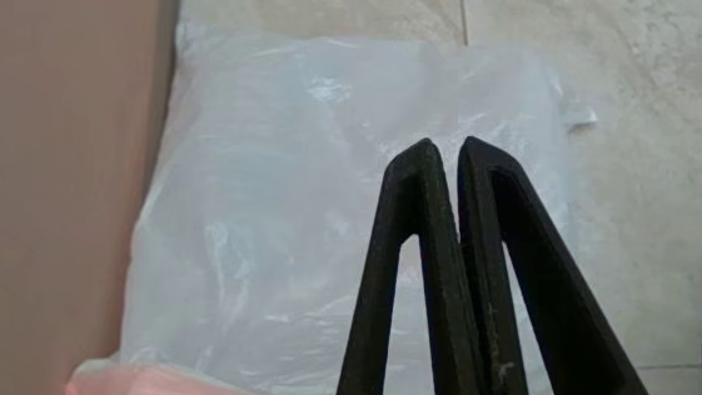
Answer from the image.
Order the spot at <229, 184> and the spot at <581, 174> by distance to the camera: which is closest? -> the spot at <229, 184>
From where this photo was taken, how far away is the spot at <387, 5>? -> ~0.892 metres
Report the point-to-point distance between the spot at <229, 184> and the spot at <387, 5>. -> ~0.355 metres
How far is the spot at <222, 151> from me, looking through this camera? -> ~0.661 metres
Where along the depth axis is the spot at <56, 41>, counting from the camera? -> ~0.478 metres
Taking 0.46 metres as the threshold, is the spot at <518, 96> beyond it from the camera? -> yes
What is the distance between the spot at <222, 151> and the spot at <581, 174>, measured point to point? -> ~0.362 metres
